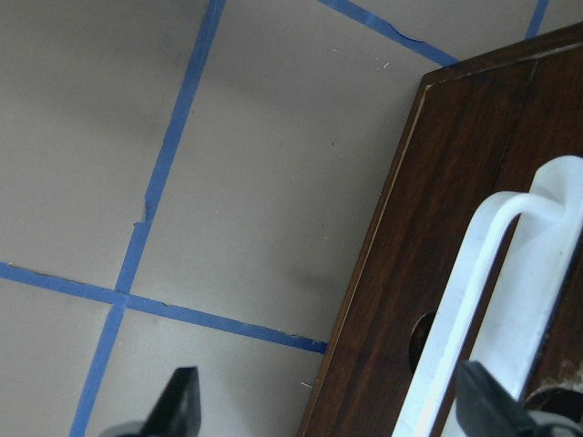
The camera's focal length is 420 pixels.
1. the white handle @ [553, 202] relative to the jaws, all three axes please
Roughly 9.1 centimeters to the right, 6.4 centimeters up and 1.2 centimeters forward.
